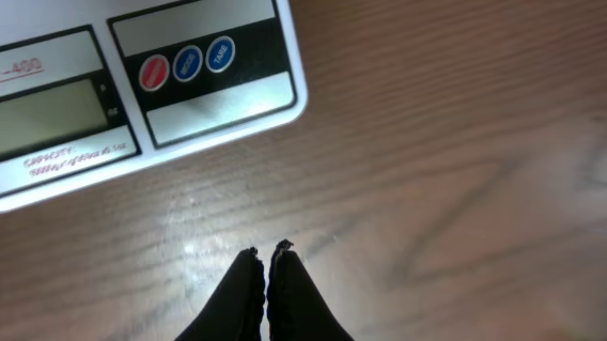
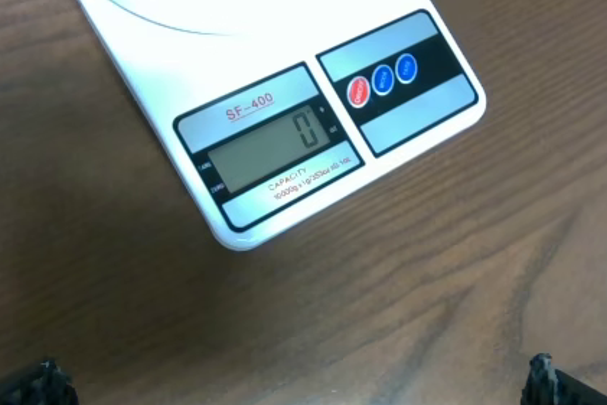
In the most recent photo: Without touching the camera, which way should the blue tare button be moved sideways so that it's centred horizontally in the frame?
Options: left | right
left

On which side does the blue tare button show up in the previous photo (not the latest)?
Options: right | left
left

